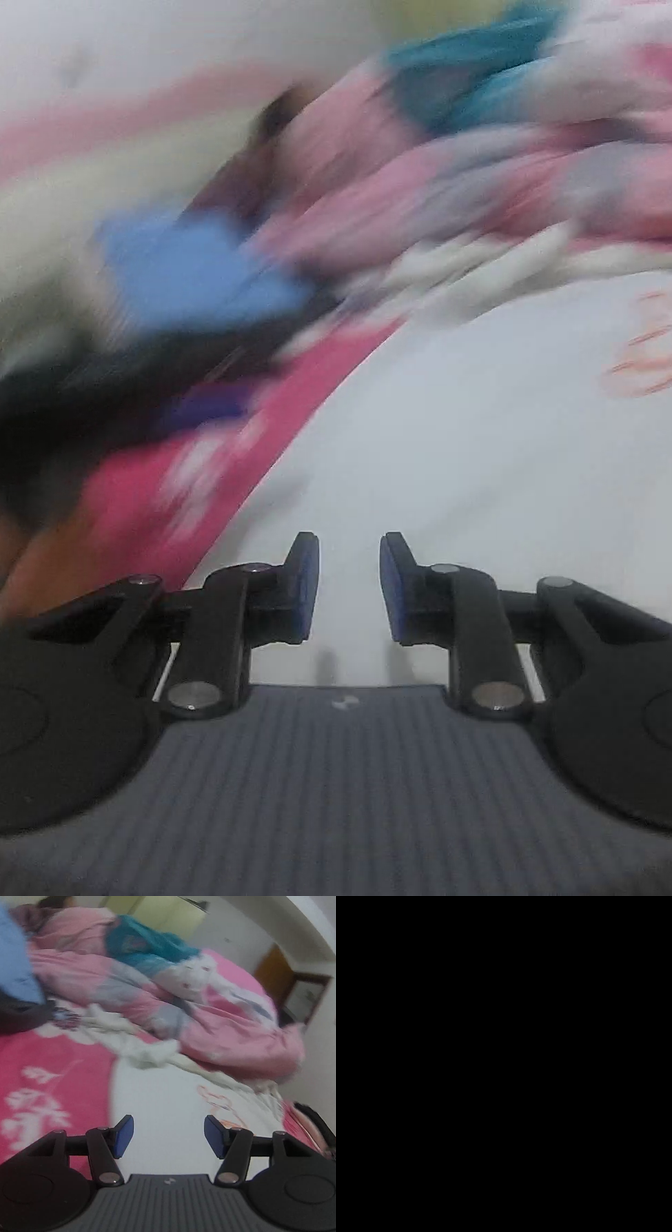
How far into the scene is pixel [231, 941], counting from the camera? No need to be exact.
2.4 meters

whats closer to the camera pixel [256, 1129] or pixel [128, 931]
pixel [256, 1129]

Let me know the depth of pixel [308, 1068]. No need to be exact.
1.8 meters

